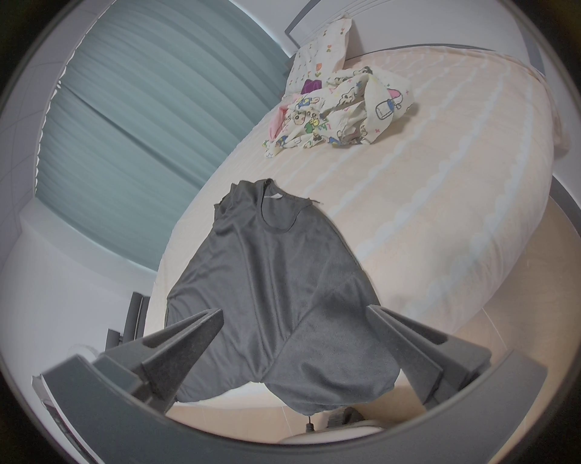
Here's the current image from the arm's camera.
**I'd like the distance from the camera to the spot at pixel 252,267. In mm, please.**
253 mm

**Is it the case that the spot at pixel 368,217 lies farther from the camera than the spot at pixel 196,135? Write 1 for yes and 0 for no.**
0

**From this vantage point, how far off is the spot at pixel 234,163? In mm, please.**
823 mm

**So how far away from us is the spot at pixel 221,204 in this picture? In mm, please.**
475 mm

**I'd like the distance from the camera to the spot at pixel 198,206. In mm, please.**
937 mm

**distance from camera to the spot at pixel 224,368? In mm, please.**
184 mm

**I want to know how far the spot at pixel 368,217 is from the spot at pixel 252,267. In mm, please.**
191 mm

